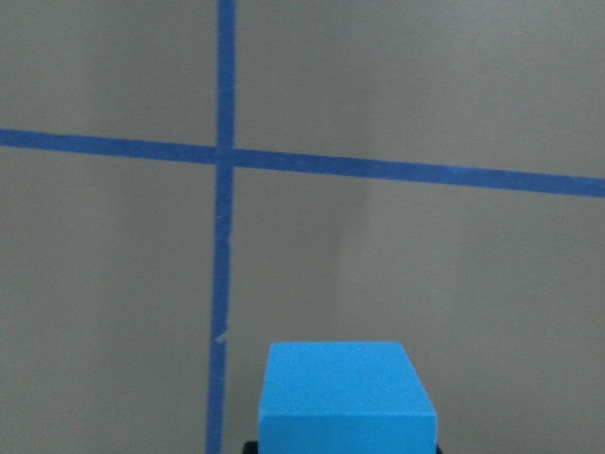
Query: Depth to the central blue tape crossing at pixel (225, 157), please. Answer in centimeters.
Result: 24.0 cm.
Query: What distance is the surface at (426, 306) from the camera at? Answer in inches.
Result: 9.5 in.
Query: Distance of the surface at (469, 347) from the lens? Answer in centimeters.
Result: 24.1 cm.
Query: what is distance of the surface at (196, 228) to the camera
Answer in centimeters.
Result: 24.5 cm.
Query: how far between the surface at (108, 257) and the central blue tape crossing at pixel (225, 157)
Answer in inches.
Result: 3.5 in.
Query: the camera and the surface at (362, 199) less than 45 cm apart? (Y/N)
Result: Y.
